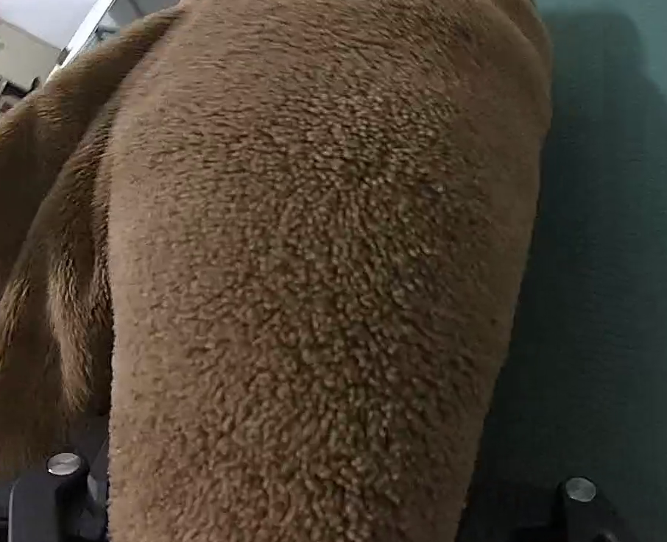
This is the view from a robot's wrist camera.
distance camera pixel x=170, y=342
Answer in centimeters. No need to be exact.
6 cm
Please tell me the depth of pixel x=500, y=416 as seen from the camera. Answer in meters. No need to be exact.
0.13 m
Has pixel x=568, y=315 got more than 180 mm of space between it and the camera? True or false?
false
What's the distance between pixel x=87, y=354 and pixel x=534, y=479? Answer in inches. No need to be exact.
5 in
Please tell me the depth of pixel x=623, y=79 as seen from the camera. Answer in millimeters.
135 mm
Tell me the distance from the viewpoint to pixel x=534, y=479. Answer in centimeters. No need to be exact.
12 cm
